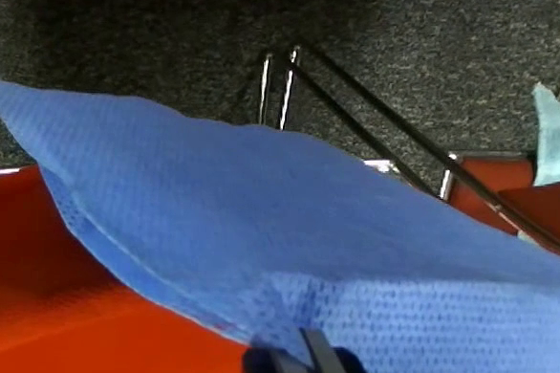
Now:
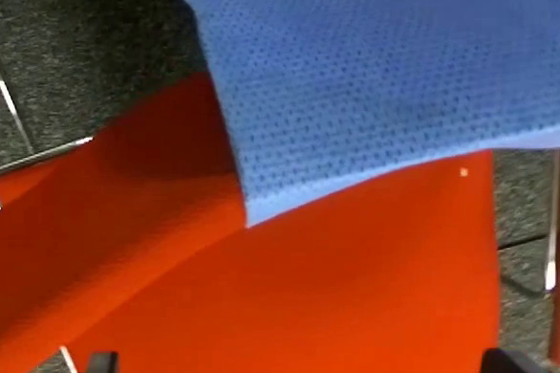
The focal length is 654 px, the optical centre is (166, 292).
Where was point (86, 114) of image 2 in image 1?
[9, 139]
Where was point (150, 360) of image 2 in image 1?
out of view
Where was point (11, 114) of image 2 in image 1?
out of view
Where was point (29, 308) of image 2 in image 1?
out of view
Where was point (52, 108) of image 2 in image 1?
out of view
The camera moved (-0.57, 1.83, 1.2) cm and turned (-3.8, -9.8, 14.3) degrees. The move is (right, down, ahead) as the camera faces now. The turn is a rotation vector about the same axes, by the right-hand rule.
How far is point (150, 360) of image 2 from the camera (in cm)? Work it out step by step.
Same point in image 1: out of view, so can't triangulate
Depth ≈ 63.8 cm
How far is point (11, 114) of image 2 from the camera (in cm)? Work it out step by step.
Same point in image 1: out of view, so can't triangulate
Depth ≈ 93.5 cm
